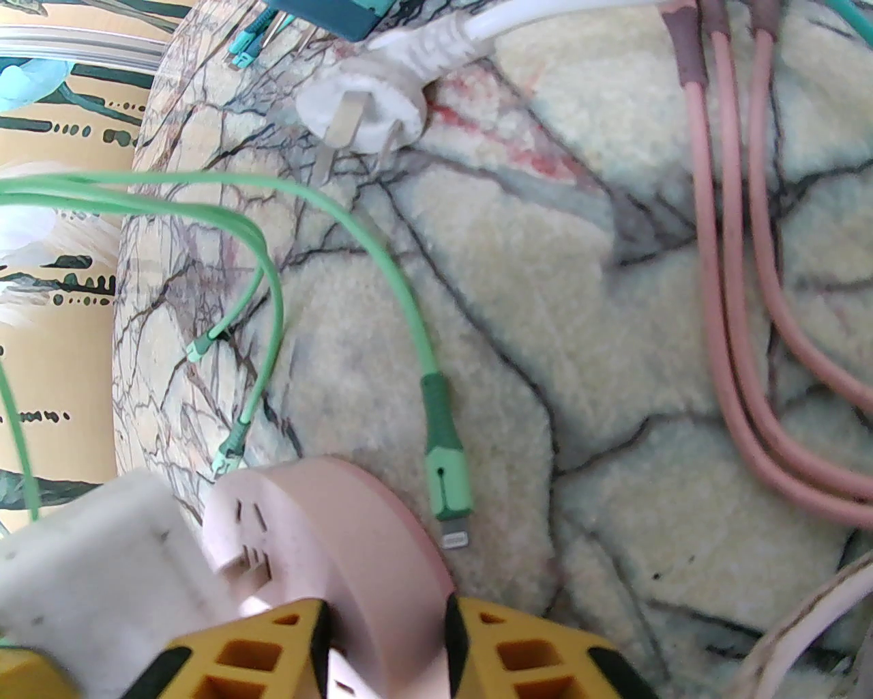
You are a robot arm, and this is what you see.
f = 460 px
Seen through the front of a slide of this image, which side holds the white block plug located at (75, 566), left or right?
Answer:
left
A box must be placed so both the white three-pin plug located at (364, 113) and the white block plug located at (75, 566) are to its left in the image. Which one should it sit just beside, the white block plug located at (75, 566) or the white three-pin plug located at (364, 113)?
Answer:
the white three-pin plug
